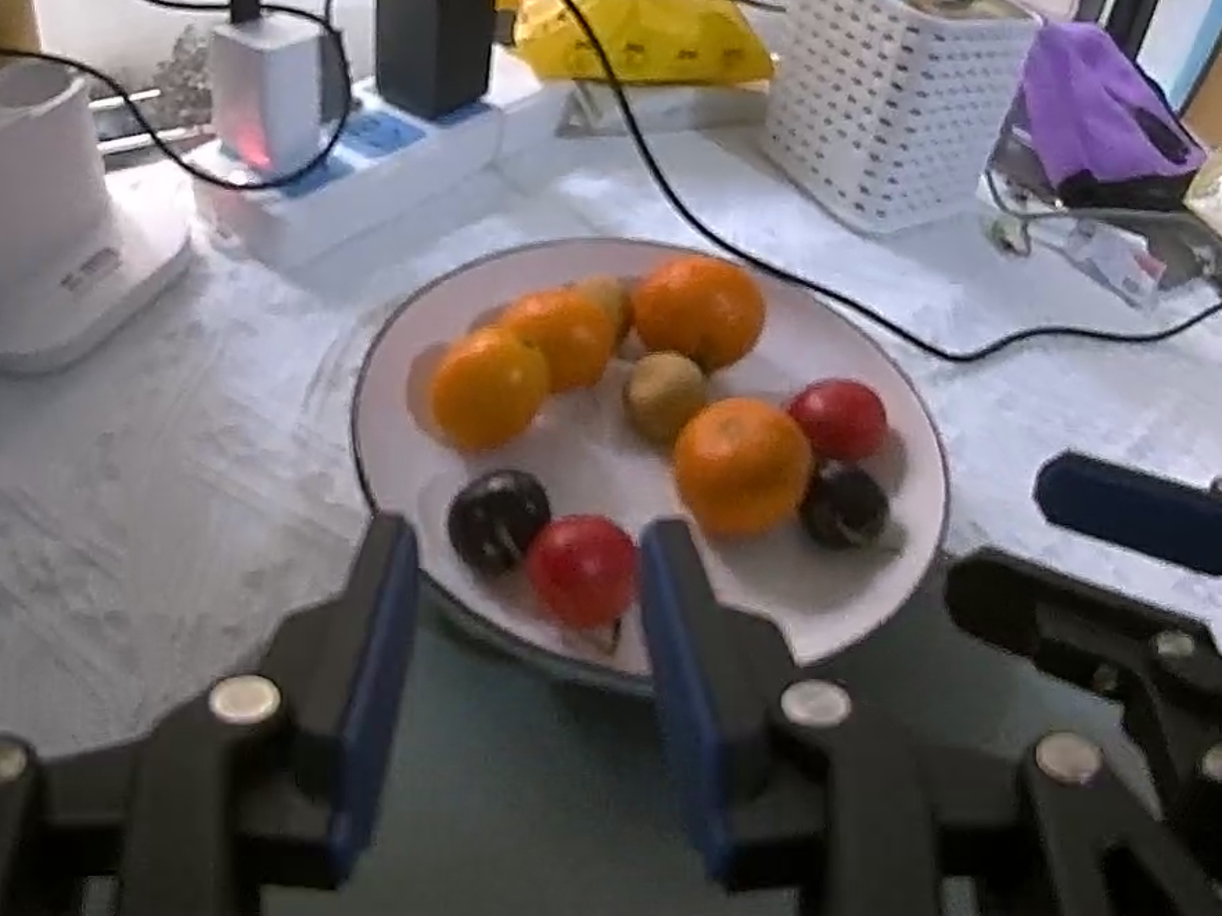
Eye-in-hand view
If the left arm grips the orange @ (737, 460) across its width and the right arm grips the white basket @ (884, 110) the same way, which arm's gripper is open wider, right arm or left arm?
Right arm
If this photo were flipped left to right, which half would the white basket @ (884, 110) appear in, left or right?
Left
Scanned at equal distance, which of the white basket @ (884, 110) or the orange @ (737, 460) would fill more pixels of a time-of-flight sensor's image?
The white basket
